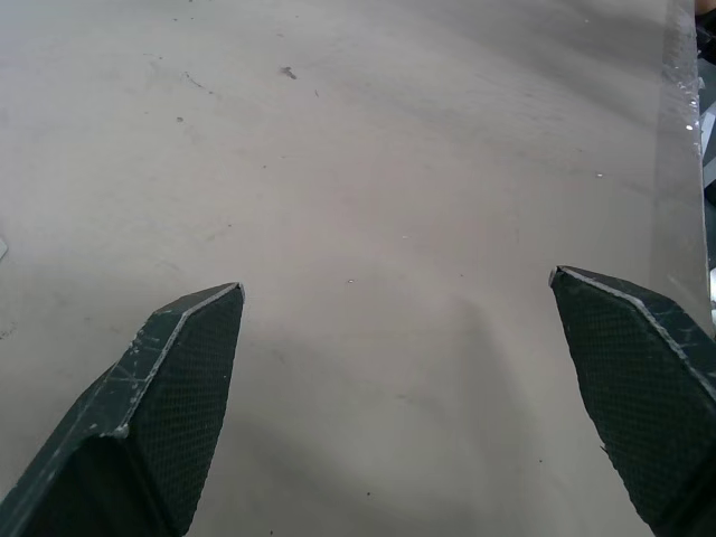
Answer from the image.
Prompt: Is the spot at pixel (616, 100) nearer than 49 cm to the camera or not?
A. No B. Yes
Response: B.

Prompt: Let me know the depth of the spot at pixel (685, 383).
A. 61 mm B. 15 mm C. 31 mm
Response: A.

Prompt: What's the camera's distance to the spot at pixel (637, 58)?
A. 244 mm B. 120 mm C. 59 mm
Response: A.

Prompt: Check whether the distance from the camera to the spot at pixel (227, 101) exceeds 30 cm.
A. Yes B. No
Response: B.

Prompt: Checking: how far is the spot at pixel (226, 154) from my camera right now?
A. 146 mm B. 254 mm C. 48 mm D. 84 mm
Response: A.

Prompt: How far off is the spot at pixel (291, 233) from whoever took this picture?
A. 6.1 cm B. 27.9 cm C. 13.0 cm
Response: C.

